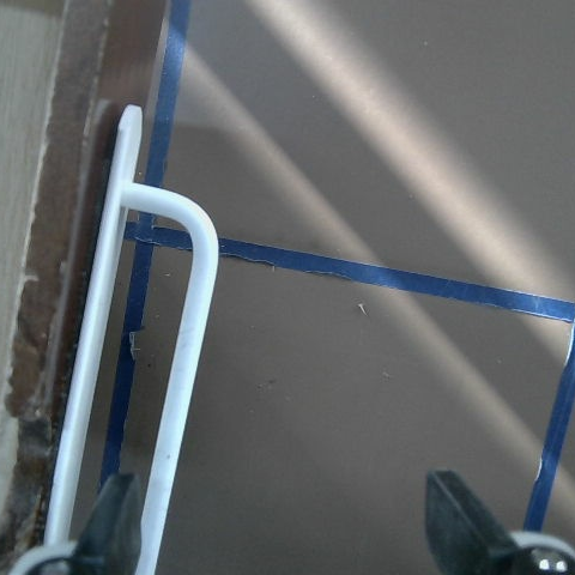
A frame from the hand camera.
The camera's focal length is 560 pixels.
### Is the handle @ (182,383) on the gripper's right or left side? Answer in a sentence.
For alignment with the handle @ (182,383), the direction of travel is left.

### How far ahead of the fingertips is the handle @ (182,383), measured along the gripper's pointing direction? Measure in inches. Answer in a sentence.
In the pointing direction, the distance still to close between the jaws and the handle @ (182,383) is 0.3 in.

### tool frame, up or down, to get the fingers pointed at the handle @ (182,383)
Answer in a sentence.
In gripper coordinates, the vertical direction toward the handle @ (182,383) is up.

